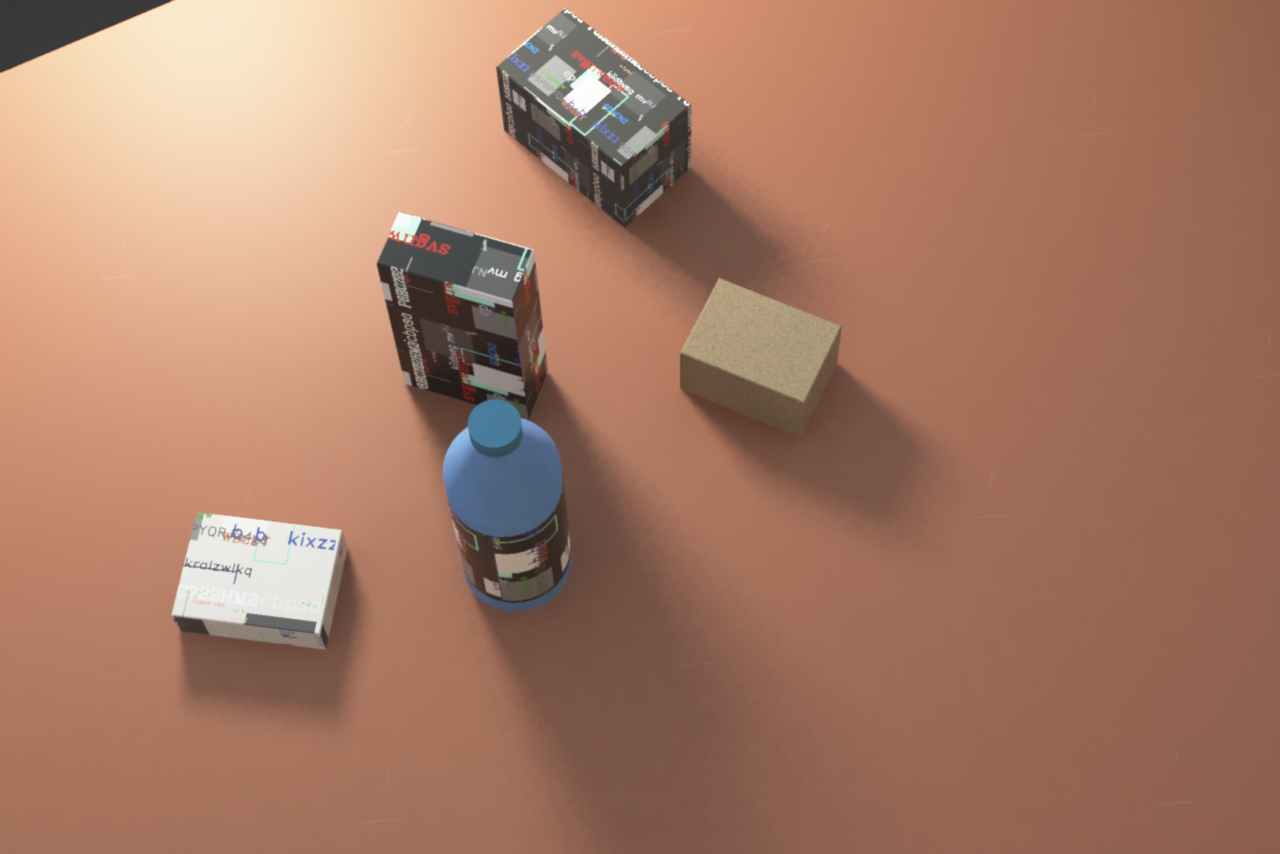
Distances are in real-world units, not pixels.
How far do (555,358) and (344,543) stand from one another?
7.49 inches

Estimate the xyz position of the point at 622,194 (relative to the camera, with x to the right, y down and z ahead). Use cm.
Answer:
(-1.2, -15.4, 154.0)

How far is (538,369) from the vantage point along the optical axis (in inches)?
59.05

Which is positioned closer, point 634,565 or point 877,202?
point 634,565

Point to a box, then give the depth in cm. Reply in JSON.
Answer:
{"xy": [595, 116], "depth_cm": 152.7}

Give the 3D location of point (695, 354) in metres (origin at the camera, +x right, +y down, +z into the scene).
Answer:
(0.035, -0.046, 1.477)

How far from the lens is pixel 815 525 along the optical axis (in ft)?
4.85

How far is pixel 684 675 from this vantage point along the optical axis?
1.44 m

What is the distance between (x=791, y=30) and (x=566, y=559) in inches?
17.60

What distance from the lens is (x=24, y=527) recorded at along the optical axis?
1.49 meters

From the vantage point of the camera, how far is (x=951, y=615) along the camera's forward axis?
1450 mm

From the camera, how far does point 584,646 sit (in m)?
1.45

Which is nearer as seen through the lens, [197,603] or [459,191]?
[197,603]

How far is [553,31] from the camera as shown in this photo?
1558mm

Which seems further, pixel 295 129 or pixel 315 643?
pixel 295 129

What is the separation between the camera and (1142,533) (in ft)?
4.83

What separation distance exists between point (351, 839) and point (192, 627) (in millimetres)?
170
